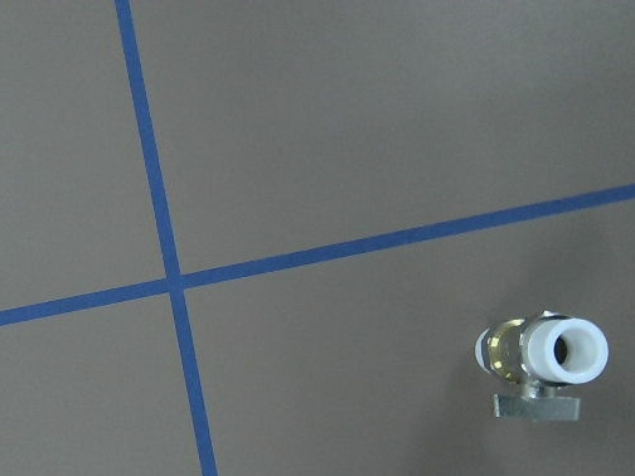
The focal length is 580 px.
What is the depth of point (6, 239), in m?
0.40
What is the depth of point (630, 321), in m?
0.40
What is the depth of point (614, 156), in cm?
40.2
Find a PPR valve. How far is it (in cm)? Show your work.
Position in the image: (542, 353)
Edges: (541, 312), (541, 421)
Span in pixels = 421 − 312 = 109 px
Physical span ≈ 6.3 cm
Distance = focal length × physical span ÷ span in pixels = 580 × 6.3 ÷ 109 = 33.5 cm
